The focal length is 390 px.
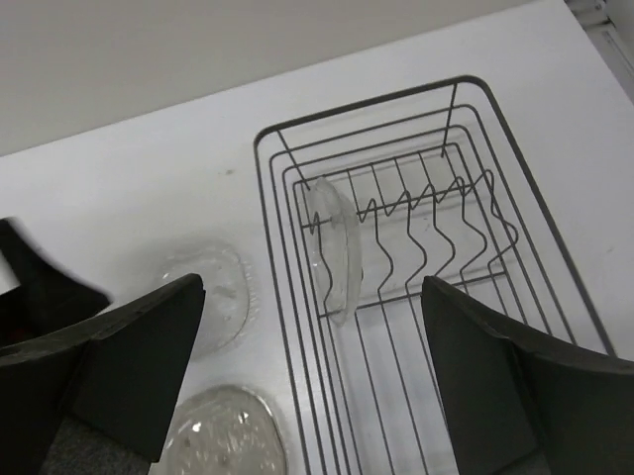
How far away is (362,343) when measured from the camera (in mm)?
424

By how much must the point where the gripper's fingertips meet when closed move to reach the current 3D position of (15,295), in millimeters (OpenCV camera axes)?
(-224, 26, 135)

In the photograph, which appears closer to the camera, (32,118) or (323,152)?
(323,152)

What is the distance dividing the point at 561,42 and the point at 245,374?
0.599 m

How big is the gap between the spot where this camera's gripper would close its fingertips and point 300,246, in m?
0.331

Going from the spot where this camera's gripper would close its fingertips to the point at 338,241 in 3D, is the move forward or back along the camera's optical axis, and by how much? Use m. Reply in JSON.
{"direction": "forward", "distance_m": 0.258}

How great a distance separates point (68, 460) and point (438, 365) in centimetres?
10.1

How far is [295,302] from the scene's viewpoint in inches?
17.88

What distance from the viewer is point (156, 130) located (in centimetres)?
57.9

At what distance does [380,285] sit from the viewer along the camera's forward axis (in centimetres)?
44.2

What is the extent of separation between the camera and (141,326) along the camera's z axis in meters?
0.100

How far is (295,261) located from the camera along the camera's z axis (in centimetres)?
47.4

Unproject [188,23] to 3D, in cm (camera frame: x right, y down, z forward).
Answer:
(-17.0, -26.3, 47.8)

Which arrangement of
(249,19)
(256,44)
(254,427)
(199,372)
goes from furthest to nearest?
(256,44) > (249,19) > (199,372) > (254,427)

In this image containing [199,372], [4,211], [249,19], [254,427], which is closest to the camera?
[254,427]

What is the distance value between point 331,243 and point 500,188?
218mm

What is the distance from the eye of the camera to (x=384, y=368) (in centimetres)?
41.3

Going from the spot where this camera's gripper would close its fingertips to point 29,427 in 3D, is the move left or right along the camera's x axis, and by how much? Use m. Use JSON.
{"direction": "left", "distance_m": 0.043}

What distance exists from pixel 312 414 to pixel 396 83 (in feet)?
1.439

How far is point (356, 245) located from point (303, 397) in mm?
178

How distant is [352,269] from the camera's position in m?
0.366

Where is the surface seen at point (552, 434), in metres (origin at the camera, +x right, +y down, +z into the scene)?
(0.038, 0.033, 0.064)

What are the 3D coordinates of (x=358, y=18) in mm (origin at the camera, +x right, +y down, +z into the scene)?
(44, -293, 523)

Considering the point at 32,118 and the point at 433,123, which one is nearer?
the point at 433,123

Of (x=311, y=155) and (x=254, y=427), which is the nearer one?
(x=254, y=427)

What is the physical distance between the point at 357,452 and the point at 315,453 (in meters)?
0.043

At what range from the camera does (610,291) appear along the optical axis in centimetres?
40.8
